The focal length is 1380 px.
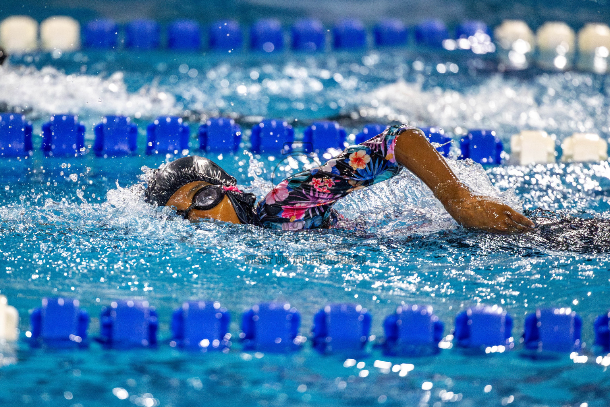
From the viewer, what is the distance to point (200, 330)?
4598 mm

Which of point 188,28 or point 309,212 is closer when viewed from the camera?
point 309,212

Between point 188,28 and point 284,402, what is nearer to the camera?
point 284,402

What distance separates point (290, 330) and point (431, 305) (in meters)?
0.68

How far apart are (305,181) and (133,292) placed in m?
0.94

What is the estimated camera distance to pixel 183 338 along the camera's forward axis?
4656 mm

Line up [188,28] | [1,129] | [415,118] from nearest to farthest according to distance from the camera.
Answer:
[1,129] < [415,118] < [188,28]

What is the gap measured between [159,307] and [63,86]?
6.54m

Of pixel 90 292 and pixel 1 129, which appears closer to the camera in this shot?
pixel 90 292

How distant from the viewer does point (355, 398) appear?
3943 millimetres

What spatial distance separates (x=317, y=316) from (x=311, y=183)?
1.14 metres

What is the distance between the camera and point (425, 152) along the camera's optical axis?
545 cm

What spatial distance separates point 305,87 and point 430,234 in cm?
673

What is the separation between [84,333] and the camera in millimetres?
4664

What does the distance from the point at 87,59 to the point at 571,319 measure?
959 centimetres

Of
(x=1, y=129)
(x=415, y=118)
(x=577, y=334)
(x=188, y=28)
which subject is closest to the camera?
(x=577, y=334)

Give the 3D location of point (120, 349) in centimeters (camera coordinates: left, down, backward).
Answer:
(61, 48, -455)

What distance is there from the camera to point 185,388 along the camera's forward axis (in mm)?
4031

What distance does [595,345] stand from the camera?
4.70 m

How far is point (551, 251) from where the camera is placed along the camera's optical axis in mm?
5723

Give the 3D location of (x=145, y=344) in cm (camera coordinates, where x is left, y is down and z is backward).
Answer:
(53, 47, -461)

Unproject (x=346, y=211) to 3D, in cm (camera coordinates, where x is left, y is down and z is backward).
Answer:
(-21, 4, -702)

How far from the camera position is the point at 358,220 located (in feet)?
21.5
